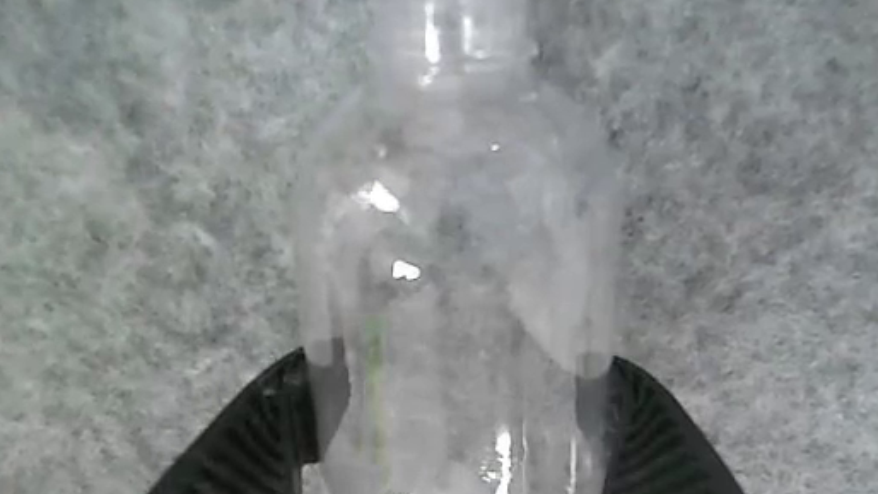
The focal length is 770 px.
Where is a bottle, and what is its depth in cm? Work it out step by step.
Location: (458, 228)
Edges: (303, 299), (612, 299)
Span in the image = 612 - 303 = 309 px
Physical span ≈ 4.9 cm
Distance from the camera = focal length * physical span / span in the image = 770 * 4.9 / 309 = 12.2 cm
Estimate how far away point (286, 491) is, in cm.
9.7
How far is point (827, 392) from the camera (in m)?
0.135
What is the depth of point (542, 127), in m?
0.109
